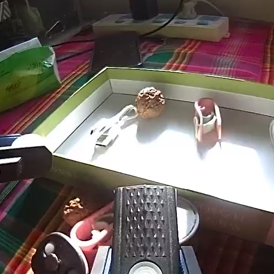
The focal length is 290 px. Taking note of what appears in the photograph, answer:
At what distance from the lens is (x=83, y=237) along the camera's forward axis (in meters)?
0.180

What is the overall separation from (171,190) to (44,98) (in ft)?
0.990

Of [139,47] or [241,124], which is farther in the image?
[139,47]

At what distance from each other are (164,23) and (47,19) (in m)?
0.281

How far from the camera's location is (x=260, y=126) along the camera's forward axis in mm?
257

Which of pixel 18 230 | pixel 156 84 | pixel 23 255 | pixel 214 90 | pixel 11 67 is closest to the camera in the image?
pixel 23 255

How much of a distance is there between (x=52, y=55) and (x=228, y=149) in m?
0.271

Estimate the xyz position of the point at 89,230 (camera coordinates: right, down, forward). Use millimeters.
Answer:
(-32, 62, 183)

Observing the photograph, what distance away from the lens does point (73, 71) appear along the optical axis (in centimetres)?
43.1

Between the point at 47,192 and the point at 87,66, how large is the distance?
24.9 centimetres

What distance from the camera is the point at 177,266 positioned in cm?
9.9

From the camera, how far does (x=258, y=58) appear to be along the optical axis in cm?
38.4

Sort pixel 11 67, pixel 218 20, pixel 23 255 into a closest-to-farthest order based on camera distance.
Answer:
pixel 23 255 < pixel 11 67 < pixel 218 20

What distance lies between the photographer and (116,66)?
39.3 centimetres

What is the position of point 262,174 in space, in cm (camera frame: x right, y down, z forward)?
(9.9, 2.7, 21.1)

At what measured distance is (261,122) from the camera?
10.24 inches

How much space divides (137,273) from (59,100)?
0.301 metres

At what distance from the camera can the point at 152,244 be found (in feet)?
0.350

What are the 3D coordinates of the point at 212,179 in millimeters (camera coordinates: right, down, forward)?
(58, 32, 217)

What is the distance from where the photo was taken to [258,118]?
10.43 inches

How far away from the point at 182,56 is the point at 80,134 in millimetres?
200

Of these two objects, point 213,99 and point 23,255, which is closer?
point 23,255

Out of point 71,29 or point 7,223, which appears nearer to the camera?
point 7,223
